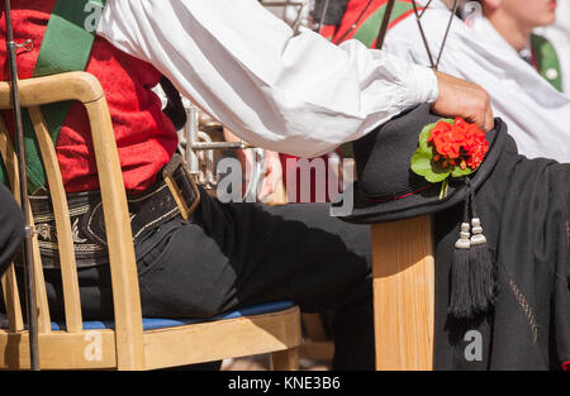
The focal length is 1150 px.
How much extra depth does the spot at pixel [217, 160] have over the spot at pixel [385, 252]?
59cm
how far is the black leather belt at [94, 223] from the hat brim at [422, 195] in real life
55cm
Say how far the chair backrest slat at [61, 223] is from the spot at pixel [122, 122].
19cm
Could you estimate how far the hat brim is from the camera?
187cm
